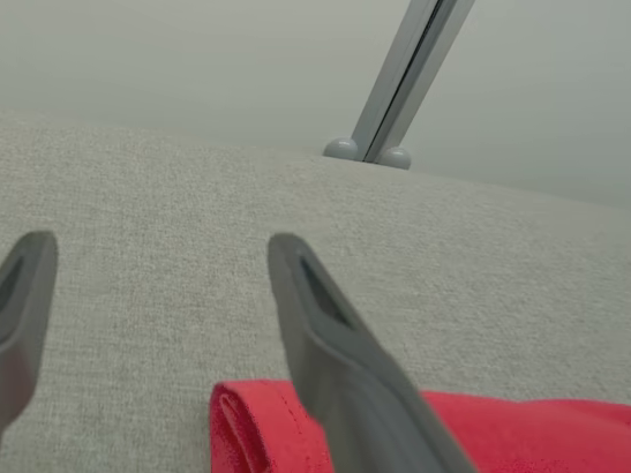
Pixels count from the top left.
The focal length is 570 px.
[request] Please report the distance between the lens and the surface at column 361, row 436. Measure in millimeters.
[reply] about 73 mm
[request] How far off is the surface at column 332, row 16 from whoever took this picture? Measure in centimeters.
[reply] about 61.4 cm
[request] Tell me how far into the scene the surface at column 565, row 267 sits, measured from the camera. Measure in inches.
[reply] about 14.0 in
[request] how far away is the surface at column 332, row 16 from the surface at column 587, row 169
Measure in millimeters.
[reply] about 400 mm
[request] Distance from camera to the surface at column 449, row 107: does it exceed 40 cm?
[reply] yes
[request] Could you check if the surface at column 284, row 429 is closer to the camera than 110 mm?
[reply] no
